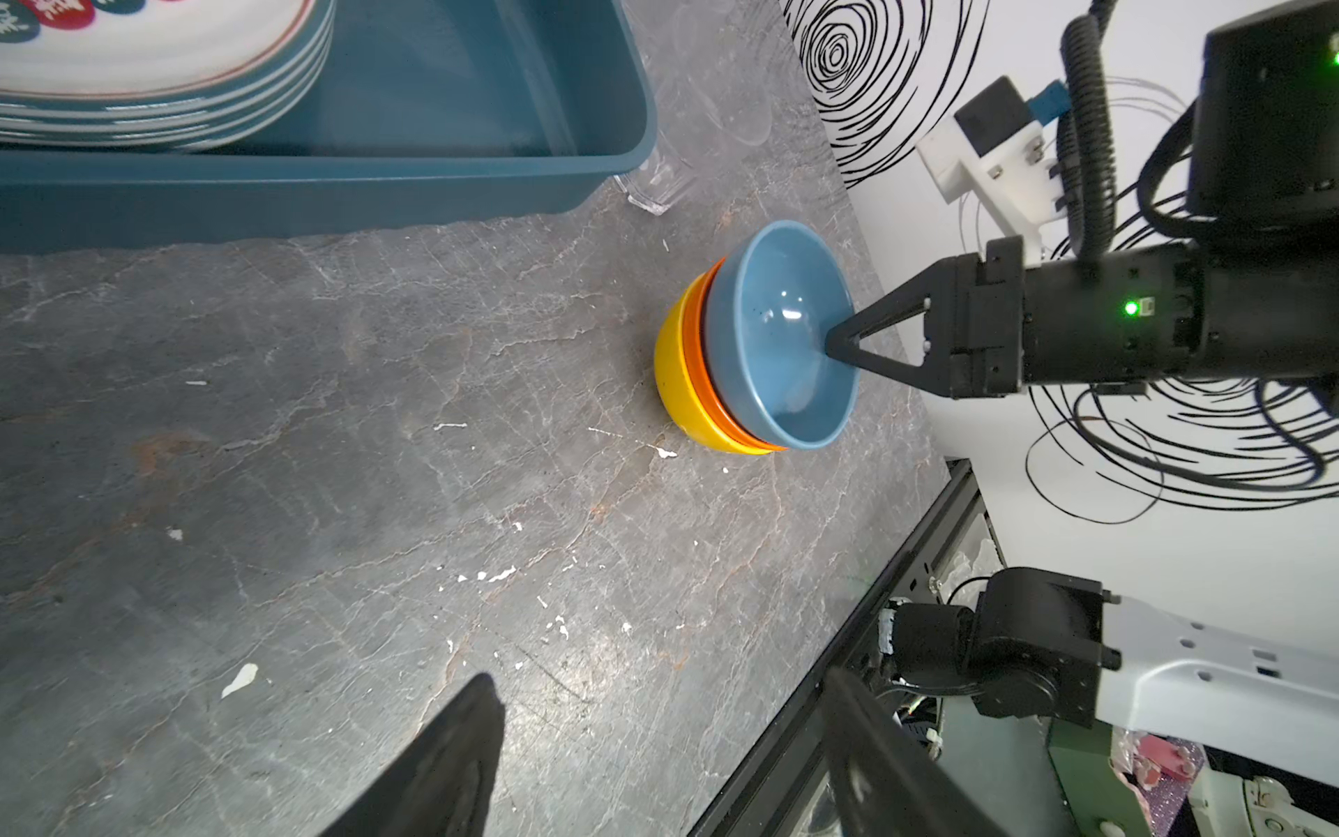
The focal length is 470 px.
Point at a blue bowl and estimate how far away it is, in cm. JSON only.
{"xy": [778, 294], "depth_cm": 29.2}
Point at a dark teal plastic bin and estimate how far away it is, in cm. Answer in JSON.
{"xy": [476, 109], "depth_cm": 27.3}
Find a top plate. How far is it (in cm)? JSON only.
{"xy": [178, 36], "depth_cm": 16.9}
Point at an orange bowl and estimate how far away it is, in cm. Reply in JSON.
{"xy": [694, 303], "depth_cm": 26.0}
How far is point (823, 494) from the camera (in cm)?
41.1
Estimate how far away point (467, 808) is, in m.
0.079
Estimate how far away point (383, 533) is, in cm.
20.6
